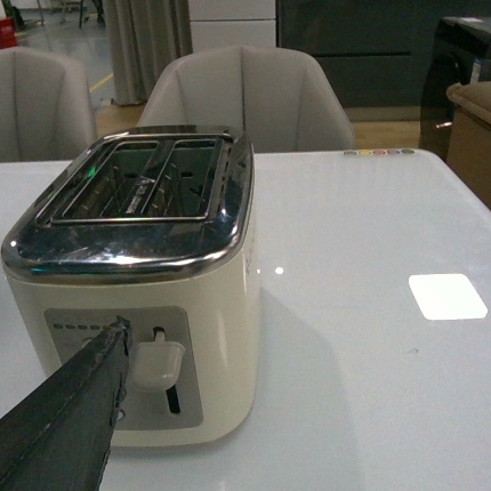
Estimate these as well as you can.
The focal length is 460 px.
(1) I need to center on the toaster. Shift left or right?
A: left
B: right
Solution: A: left
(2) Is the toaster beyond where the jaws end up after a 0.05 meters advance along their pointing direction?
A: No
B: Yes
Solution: B: Yes
